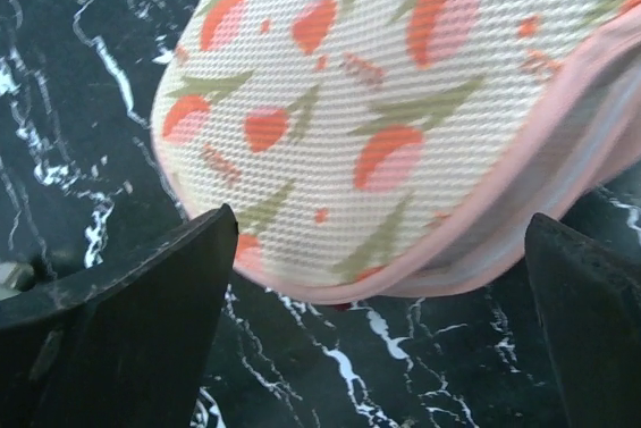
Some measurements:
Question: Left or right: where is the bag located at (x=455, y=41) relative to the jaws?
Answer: right

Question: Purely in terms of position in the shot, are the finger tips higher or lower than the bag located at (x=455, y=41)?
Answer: lower

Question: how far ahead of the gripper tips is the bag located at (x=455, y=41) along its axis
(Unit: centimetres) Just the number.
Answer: 4.3

